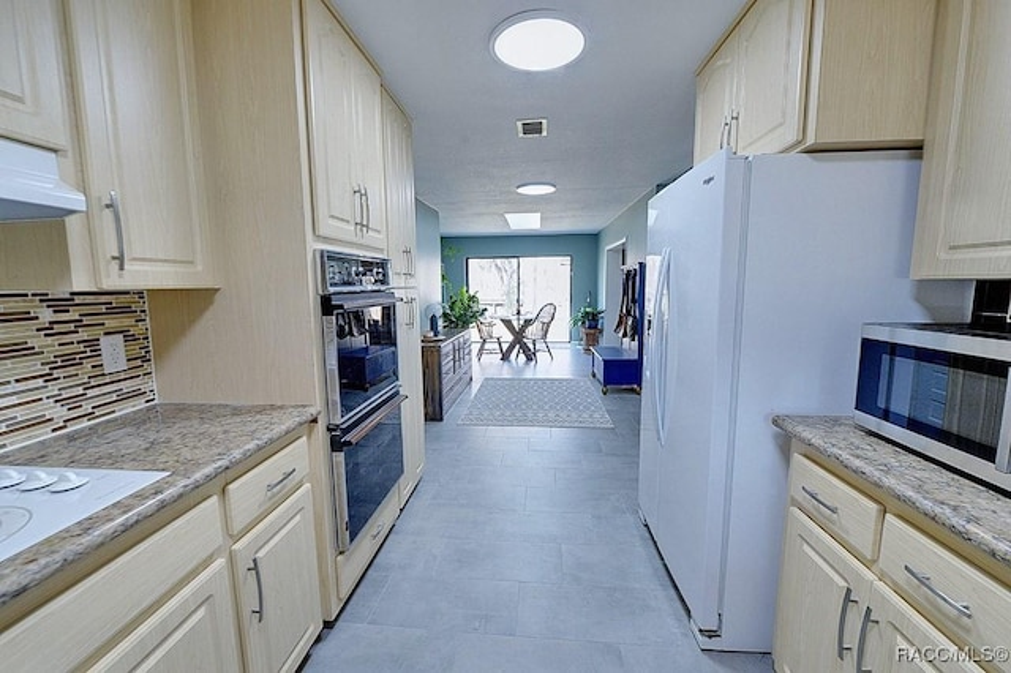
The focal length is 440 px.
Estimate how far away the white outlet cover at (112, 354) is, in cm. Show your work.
Endpoints: (110, 335), (116, 372)
True size ≈ 12.4 cm
Size in the image = sqrt((116 - 110)^2 + (372 - 335)^2) = 37 px
Depth = focal length * true size / size in the image = 440 * 12.4 / 37 = 147.5 cm
